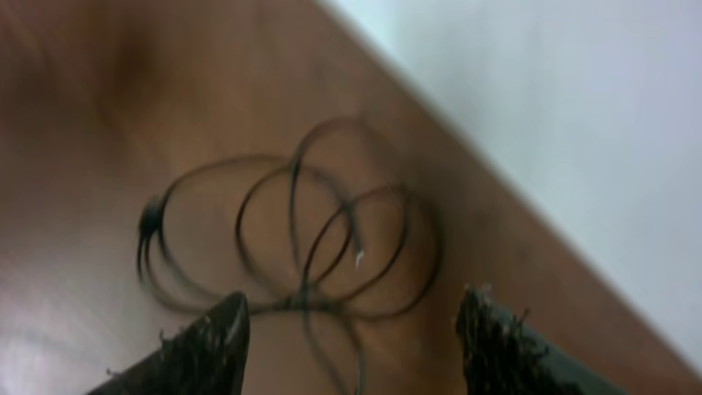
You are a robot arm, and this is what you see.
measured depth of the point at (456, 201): 22in
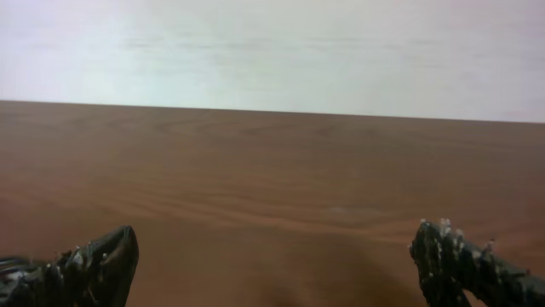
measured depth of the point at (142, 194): 15in
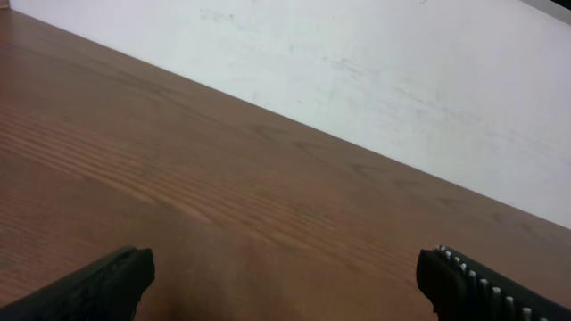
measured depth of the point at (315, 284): 12in
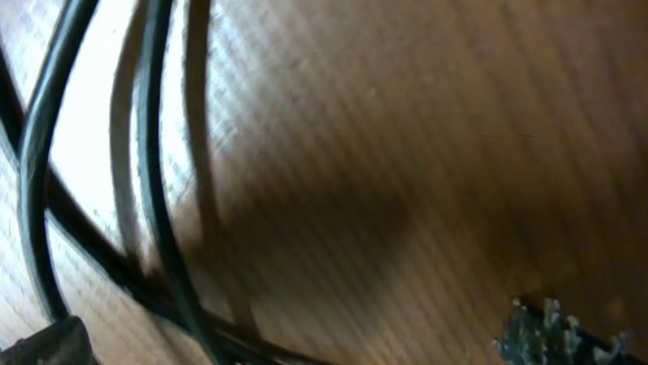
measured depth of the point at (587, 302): 4in
